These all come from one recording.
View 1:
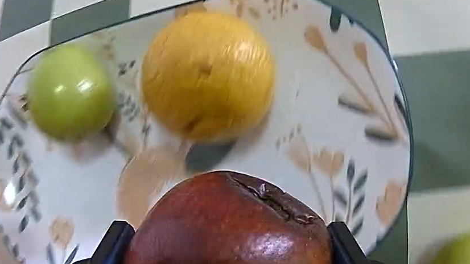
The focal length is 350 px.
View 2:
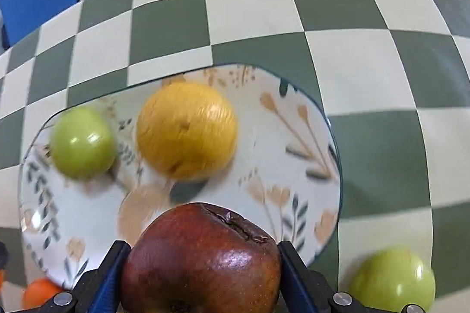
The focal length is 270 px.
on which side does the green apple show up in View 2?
Left.
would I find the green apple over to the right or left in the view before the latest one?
Left.
